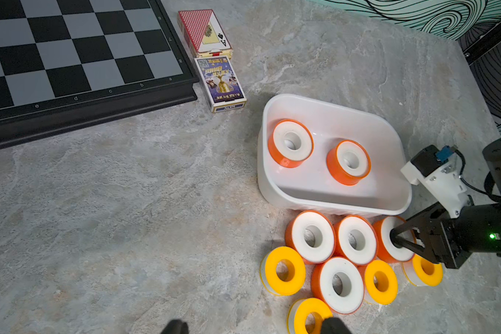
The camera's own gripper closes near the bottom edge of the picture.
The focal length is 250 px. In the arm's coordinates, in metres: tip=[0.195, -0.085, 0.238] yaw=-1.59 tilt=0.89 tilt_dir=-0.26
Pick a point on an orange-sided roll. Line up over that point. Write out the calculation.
Orange-sided roll: pixel (347, 158)
Where the gripper would land: (201, 303)
Error right in the image ≈ 0.234 m
Error up in the image ≈ 0.216 m
Image right, in the arm's axes = (cos(yaw), sin(yaw)) = (cos(-1.59), sin(-1.59)) = (-0.019, -1.000)
Image up, in the arm's axes = (-sin(yaw), cos(yaw)) = (1.000, -0.019)
Move = error right × image right + error up × image up = 0.234 × (-0.019, -1.000) + 0.216 × (1.000, -0.019) = (0.212, -0.238) m
New position = tip + move = (0.195, -0.085) + (0.212, -0.238) = (0.407, -0.323) m
Distance to move = √(0.212² + (-0.238)²) = 0.319 m
Lined up before the move (within 0.02 m)? 0.319 ≥ 0.02, so no
